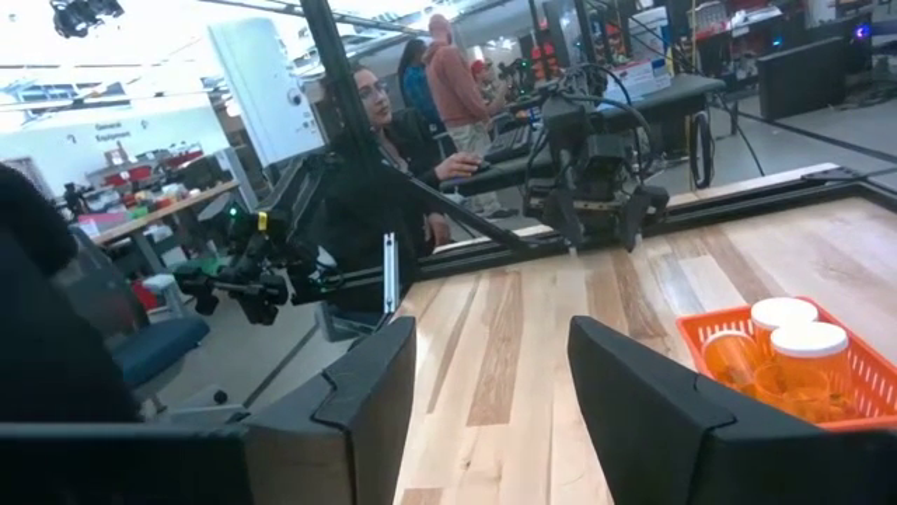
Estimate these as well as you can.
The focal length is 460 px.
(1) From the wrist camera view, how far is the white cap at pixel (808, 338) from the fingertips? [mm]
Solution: 342 mm in a straight line.
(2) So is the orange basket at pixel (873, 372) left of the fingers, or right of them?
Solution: Hmm, right.
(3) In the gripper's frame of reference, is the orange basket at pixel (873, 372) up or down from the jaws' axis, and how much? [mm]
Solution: It's 134 mm down in the gripper's frame.
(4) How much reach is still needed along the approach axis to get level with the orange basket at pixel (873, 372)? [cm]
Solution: The orange basket at pixel (873, 372): 17.5 cm.
